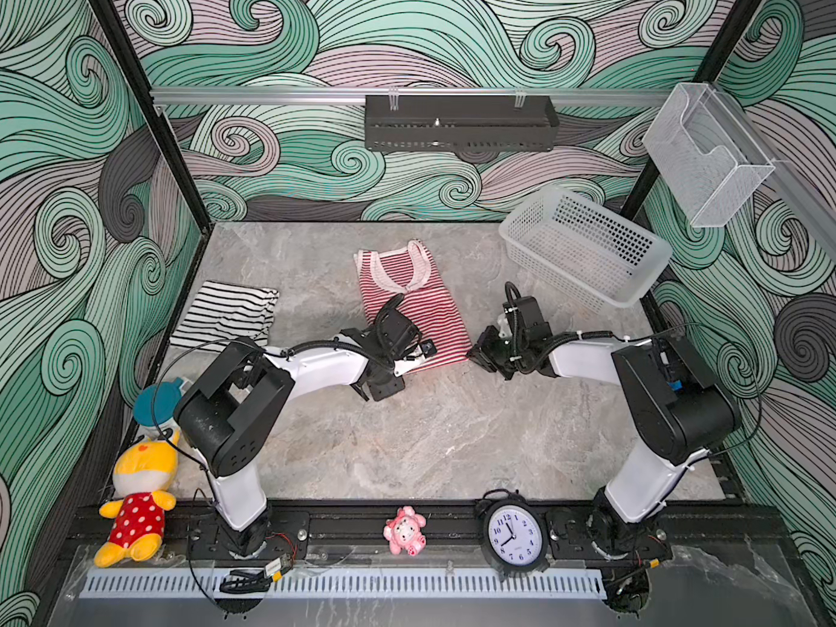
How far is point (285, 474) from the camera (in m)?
0.820
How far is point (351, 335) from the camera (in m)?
0.679
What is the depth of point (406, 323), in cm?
74.7
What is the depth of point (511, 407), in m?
0.899
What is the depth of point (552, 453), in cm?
84.0
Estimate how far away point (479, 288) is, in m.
1.098
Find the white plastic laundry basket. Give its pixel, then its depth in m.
(595, 251), 1.158 m
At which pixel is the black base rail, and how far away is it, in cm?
(294, 531), 74.8 cm
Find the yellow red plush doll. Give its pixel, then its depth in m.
(153, 456), 0.763 m
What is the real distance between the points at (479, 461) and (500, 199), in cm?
67.9
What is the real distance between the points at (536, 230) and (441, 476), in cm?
69.1
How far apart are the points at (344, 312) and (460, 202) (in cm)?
45.7
